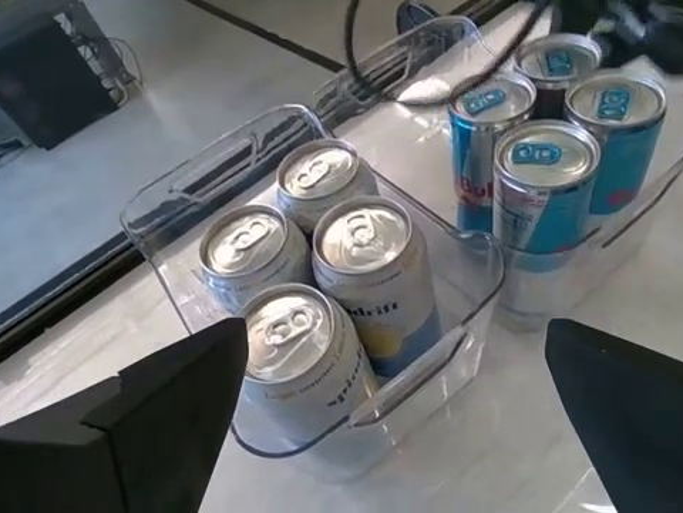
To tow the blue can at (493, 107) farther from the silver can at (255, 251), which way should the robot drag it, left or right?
Right
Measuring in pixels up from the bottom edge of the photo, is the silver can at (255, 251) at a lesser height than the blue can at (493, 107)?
Yes
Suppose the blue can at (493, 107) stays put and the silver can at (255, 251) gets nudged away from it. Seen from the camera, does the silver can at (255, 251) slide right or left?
Left
